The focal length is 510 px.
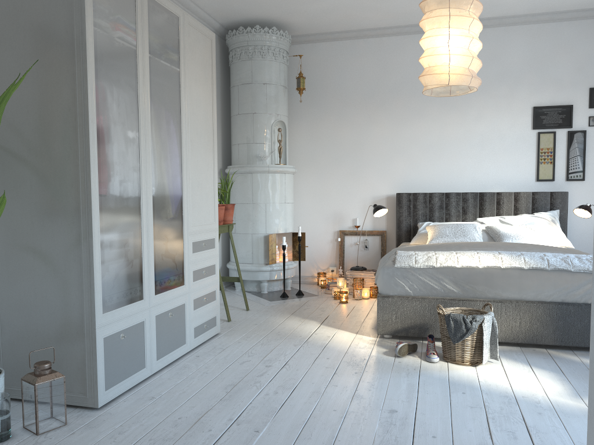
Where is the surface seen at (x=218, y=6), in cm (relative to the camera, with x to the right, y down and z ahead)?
(-75, -214, 488)

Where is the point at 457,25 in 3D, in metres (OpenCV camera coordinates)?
(0.84, -1.08, 2.69)

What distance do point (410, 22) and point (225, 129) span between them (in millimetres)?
2270

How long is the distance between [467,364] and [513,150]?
3.07 metres

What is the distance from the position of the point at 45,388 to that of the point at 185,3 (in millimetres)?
3694

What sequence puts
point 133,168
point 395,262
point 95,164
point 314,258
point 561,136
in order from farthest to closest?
point 314,258 → point 561,136 → point 395,262 → point 133,168 → point 95,164

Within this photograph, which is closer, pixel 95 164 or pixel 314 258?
pixel 95 164

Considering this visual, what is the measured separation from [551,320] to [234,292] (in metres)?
3.13

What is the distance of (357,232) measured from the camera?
579cm

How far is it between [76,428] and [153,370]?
68 cm

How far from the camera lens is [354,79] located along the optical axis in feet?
18.8

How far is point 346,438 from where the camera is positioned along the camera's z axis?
2.15 metres

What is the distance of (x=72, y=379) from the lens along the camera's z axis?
97.4 inches

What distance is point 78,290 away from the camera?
7.97 ft

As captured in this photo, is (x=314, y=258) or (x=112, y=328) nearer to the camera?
(x=112, y=328)

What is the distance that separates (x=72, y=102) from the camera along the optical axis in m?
2.37

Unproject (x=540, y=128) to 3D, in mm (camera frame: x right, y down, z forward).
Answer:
(2484, -1053, 5249)

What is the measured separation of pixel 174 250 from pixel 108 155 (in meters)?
0.76

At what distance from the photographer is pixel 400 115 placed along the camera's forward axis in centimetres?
562

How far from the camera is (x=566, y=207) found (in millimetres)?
5106

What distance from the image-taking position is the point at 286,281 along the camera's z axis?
219 inches

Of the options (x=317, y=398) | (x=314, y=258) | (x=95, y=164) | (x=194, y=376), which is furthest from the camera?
(x=314, y=258)
